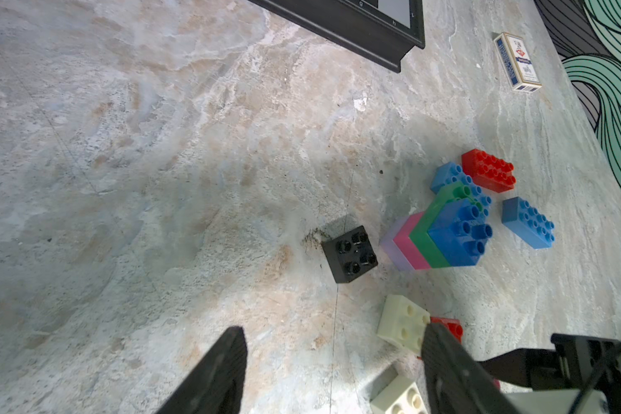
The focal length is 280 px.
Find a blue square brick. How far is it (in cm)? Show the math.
Position in the image: (529, 223)
Edge pixels: (518, 235), (537, 211)
Size in pixels = √((537 - 518)² + (235 - 211)²) = 31 px
Physical size ≈ 3.5 cm
Distance from the camera = focal length × physical size / size in pixels = 280 × 3.5 / 31 = 31.6 cm
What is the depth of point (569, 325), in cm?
34.3
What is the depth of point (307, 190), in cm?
23.2
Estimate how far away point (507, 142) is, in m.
0.393
